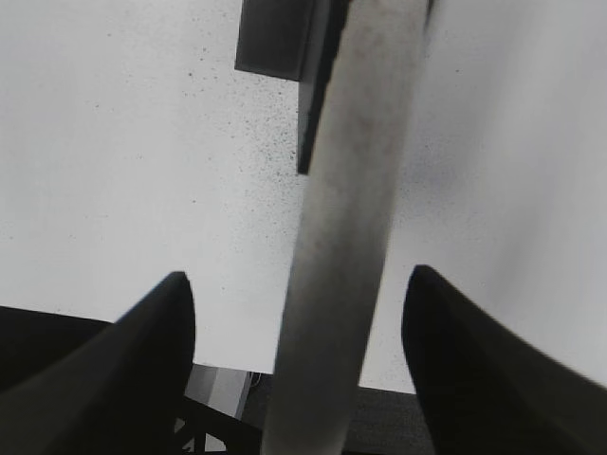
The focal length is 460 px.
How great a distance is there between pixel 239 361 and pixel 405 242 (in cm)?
13.1

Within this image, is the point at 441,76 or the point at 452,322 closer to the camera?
the point at 452,322

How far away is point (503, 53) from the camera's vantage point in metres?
0.212

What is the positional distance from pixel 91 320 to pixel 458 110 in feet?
0.792

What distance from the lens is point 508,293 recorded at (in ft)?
0.894

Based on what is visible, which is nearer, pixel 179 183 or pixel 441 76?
pixel 441 76

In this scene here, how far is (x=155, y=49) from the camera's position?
212 millimetres

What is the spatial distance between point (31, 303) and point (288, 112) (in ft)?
0.623

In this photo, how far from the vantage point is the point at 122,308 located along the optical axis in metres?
0.277

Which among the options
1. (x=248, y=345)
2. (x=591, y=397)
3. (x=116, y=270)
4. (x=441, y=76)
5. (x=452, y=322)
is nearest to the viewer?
(x=591, y=397)

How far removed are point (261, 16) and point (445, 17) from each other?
0.081 m

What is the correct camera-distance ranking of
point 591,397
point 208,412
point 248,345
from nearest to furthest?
point 591,397 < point 248,345 < point 208,412

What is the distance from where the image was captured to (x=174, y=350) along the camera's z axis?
0.106m

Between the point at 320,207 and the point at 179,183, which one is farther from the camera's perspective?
the point at 179,183

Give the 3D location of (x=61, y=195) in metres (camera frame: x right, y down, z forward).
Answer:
(-0.127, -0.007, 0.243)

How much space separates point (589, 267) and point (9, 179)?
1.037 feet

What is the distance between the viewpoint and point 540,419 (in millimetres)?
65

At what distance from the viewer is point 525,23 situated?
0.678 feet

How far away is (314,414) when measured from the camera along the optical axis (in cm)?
9.7

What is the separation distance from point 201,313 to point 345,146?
0.220 metres

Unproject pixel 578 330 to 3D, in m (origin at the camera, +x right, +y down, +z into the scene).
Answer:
(0.166, 0.073, 0.286)

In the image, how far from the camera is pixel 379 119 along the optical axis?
0.267ft

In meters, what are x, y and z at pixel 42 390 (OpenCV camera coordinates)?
(-0.040, 0.027, 0.071)
